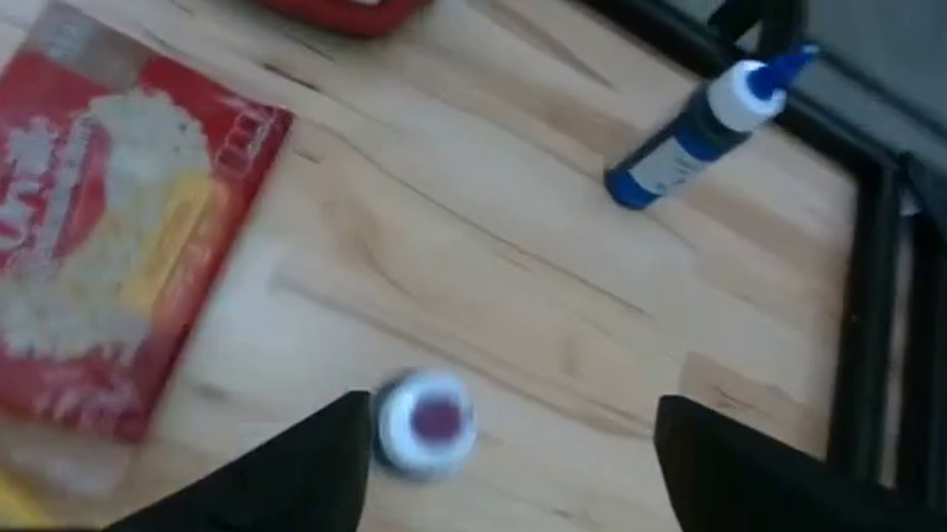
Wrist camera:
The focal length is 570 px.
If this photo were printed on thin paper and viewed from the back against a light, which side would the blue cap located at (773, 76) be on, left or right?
left

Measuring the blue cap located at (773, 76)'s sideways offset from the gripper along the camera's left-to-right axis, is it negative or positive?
positive

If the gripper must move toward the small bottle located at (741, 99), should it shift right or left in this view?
right

